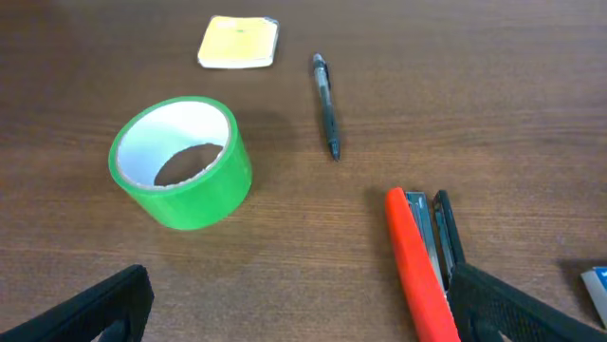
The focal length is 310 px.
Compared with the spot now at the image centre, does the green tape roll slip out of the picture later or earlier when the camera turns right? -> Earlier
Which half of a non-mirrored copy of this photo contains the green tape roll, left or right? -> Left
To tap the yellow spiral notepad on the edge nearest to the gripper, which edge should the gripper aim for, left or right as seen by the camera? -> Right
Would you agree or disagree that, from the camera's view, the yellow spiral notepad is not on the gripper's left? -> Disagree
